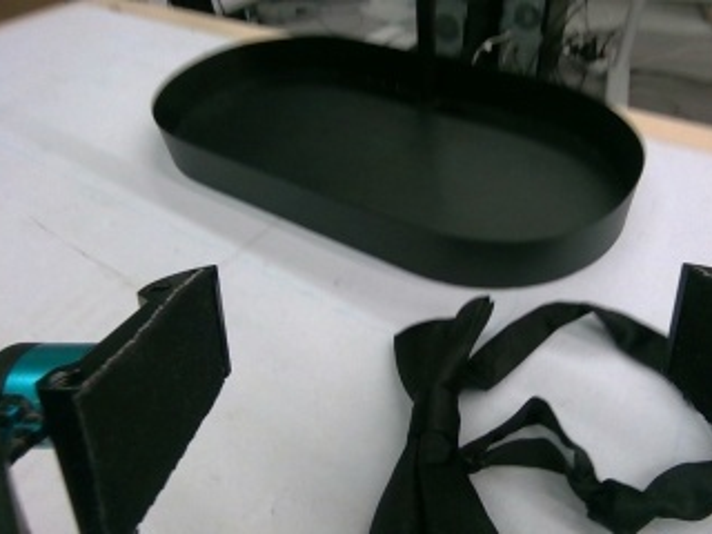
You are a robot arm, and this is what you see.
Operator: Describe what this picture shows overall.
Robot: A black oval tray sits on a white tabletop, with a tied piece of black fabric lying in front of it. Dark gripper jaws show at the left and right edges, and a cluttered area with cables is visible in the background.
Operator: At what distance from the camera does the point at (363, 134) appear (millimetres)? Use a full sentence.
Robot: The image puts the point at (363, 134) at a depth of 315 mm.
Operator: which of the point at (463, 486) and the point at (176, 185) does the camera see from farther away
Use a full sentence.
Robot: Checking the point at (463, 486) against the point at (176, 185), the farther from the camera turns out to be the point at (176, 185).
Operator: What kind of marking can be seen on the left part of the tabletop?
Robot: A thin, faint line
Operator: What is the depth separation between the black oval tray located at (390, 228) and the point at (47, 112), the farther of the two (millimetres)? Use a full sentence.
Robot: The camera's distance to the point at (47, 112) is greater than its distance to the black oval tray located at (390, 228) by 169 mm.
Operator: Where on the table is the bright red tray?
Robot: The tray is black, not red.
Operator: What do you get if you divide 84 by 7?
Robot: Dividing 84 by 7 gives 12.
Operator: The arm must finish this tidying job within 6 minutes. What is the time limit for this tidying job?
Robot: The time limit is 6 minutes.
